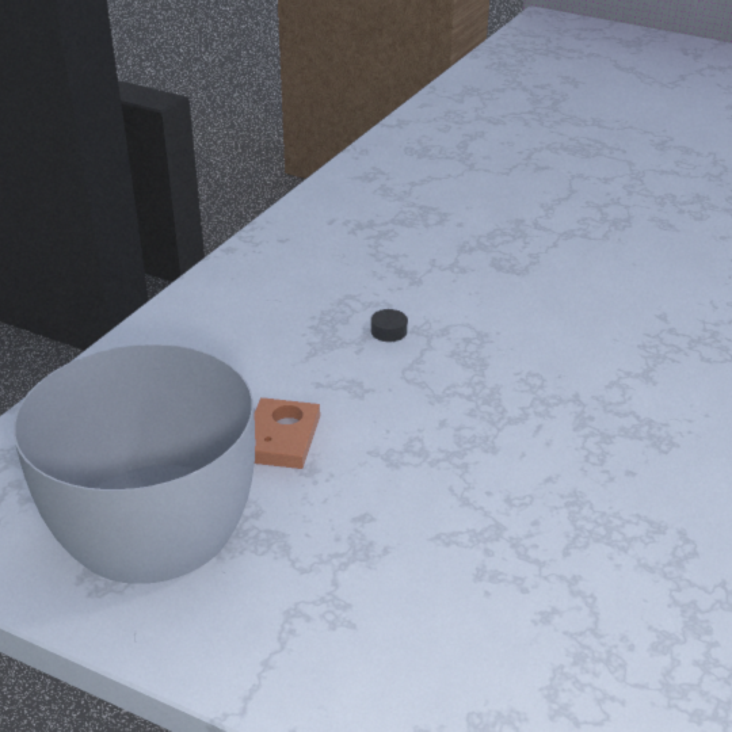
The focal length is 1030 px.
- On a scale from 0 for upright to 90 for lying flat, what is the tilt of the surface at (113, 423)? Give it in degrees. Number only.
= 12
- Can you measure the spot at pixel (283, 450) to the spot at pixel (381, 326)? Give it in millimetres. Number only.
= 176
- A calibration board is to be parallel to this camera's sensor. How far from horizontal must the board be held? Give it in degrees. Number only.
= 54
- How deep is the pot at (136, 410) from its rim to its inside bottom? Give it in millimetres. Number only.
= 94
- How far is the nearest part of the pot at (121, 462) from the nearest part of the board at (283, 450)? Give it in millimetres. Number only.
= 19
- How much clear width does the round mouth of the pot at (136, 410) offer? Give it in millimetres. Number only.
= 142
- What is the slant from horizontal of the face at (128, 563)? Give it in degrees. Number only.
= 76
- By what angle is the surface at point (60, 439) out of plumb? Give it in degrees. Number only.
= 8
